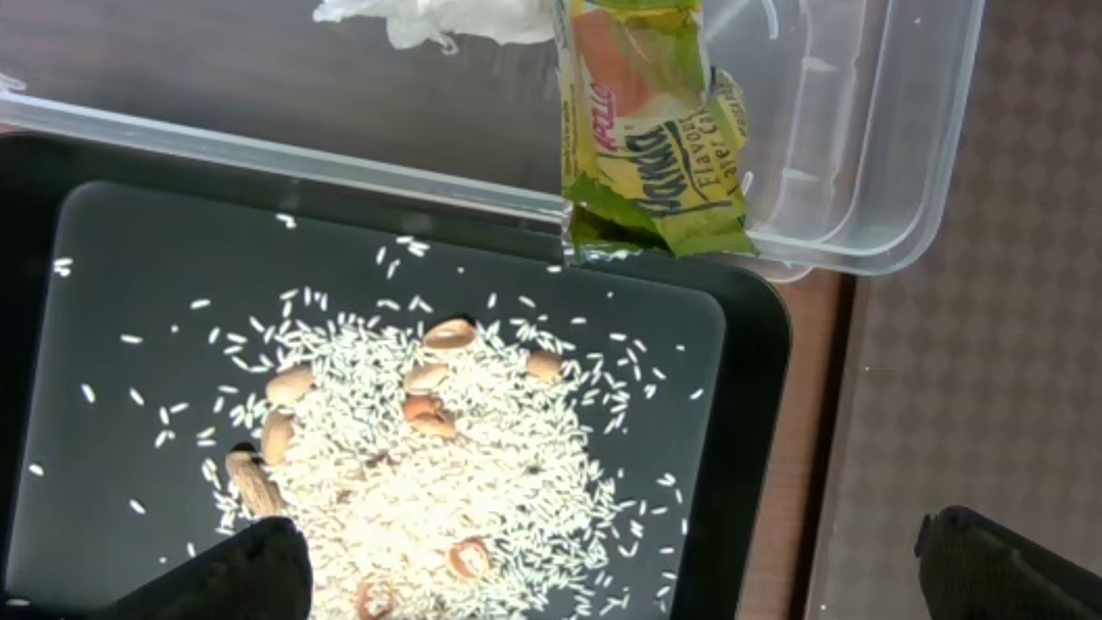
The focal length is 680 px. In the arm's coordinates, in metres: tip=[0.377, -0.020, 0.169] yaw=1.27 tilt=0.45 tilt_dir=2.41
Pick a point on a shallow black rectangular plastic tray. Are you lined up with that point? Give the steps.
Shallow black rectangular plastic tray: at (7, 186)
Where the gripper would land: (516, 374)
Gap right in the image ~ -0.160 m
Gap up in the image ~ 0.064 m
Image right, in the arm's axes = (cos(yaw), sin(yaw)) = (cos(1.27), sin(1.27)) = (0.296, 0.955)
Image up, in the arm's axes = (-sin(yaw), cos(yaw)) = (-0.955, 0.296)
Move = gap right * image right + gap up * image up = -0.160 * (0.296, 0.955) + 0.064 * (-0.955, 0.296) = (-0.108, -0.134) m
New position = tip + move = (0.377, -0.020) + (-0.108, -0.134) = (0.269, -0.154) m
Length of the move = sqrt((-0.108)**2 + (-0.134)**2) = 0.172 m
Lined up (within 0.02 m)? 0.172 >= 0.02, so no
